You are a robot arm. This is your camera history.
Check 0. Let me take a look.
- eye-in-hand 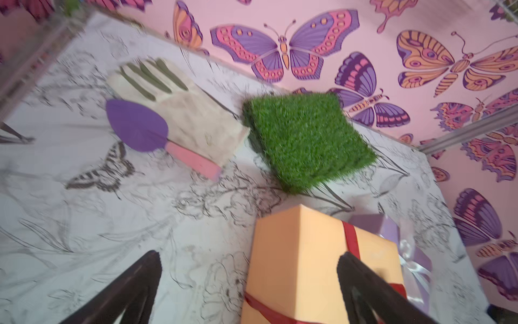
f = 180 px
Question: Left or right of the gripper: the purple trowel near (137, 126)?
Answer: left

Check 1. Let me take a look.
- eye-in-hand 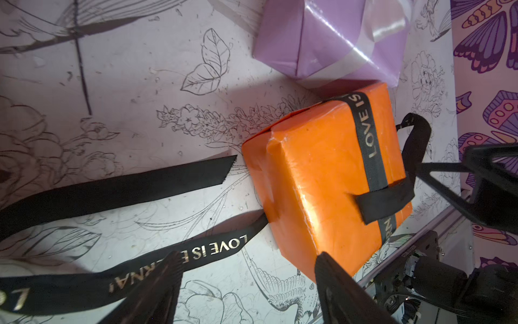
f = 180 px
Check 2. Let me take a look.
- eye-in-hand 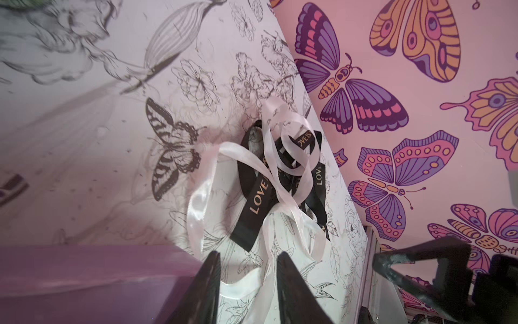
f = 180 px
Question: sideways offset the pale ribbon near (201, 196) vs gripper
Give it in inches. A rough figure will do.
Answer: left by 2 inches

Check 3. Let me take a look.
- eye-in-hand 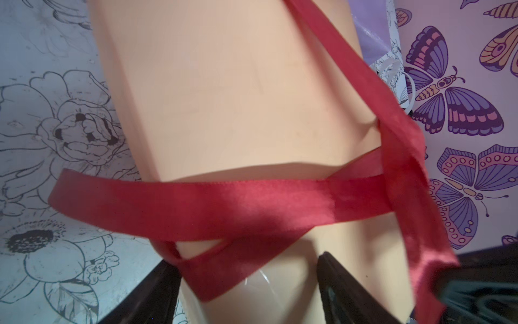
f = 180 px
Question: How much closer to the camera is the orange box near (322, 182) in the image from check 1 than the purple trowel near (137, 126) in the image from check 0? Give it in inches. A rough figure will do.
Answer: 6 inches

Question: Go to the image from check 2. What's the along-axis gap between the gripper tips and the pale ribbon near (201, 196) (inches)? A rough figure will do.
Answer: ~3 inches

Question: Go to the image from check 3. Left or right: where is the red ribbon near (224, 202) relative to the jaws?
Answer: left

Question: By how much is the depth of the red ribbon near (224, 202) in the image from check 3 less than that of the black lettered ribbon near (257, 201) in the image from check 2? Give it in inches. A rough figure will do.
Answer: 5 inches

